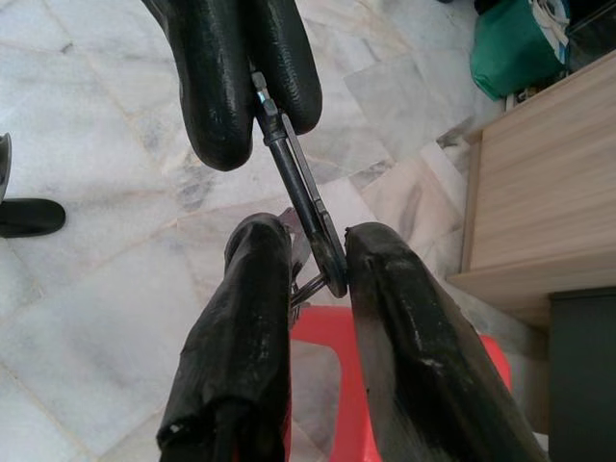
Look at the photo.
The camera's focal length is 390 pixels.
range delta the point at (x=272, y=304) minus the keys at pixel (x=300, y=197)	-1.3 in
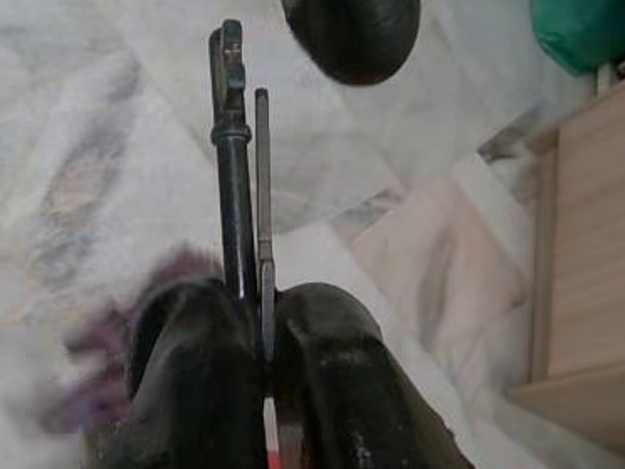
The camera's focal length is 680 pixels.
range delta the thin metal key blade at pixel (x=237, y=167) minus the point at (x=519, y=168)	-51.2 in
